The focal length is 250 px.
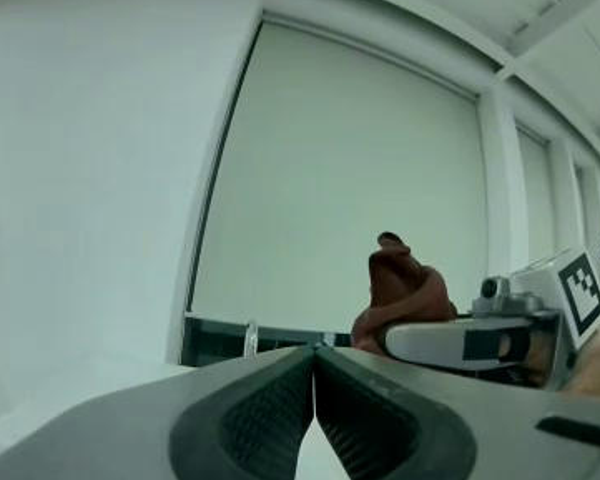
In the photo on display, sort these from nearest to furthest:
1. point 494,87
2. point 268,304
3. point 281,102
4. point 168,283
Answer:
point 168,283
point 268,304
point 281,102
point 494,87

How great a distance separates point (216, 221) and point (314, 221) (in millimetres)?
399

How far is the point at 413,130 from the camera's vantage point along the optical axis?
1208 mm

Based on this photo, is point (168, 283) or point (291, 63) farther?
point (291, 63)

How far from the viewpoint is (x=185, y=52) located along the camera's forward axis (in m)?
0.846

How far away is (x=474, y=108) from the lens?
1358mm

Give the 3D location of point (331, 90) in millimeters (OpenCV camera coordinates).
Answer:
(157, -753, 1134)

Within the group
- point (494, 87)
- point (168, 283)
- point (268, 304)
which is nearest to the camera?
point (168, 283)

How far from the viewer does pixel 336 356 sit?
0.099m

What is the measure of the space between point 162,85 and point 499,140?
180.8 centimetres

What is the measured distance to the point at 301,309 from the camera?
992mm

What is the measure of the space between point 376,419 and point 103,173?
1004mm

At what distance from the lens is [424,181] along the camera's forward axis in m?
1.181

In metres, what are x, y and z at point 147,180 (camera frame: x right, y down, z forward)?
(-0.517, -0.198, 0.759)

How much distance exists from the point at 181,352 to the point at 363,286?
2.588ft

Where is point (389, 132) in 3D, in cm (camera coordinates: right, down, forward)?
(45.9, -55.2, 117.1)

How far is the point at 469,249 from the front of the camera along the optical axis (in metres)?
1.203

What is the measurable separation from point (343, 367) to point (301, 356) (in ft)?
0.060

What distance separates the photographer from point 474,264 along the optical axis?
120.2 cm

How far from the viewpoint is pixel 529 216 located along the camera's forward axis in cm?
139.6

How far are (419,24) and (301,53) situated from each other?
782mm

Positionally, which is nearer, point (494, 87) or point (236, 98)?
point (236, 98)

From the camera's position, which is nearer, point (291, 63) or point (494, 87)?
point (291, 63)
